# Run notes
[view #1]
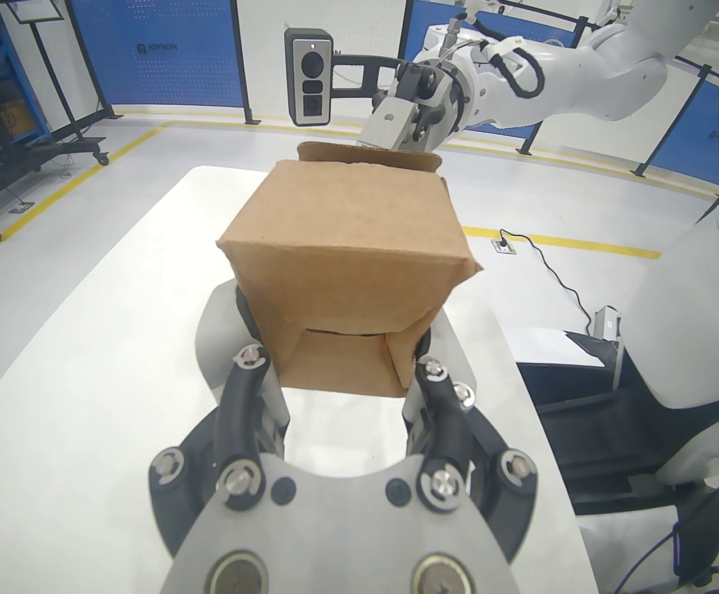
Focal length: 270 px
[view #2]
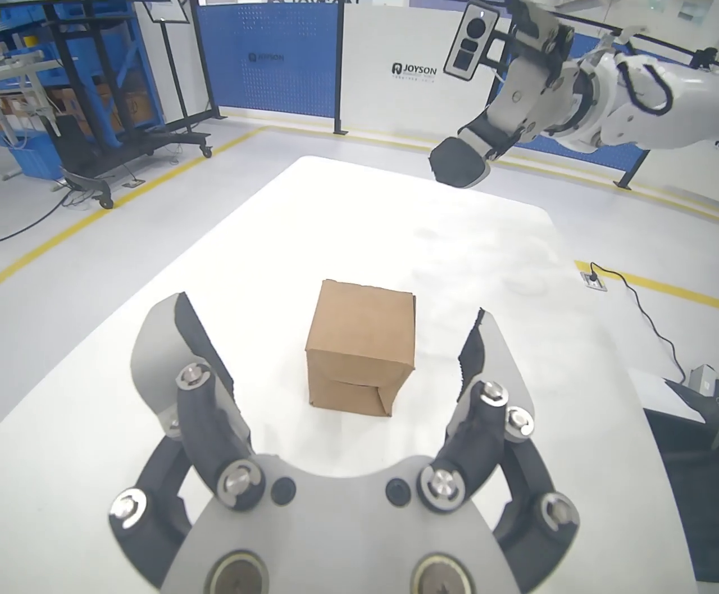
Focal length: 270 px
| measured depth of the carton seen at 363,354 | 18.6 cm. |
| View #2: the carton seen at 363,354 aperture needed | 7.6 cm. |
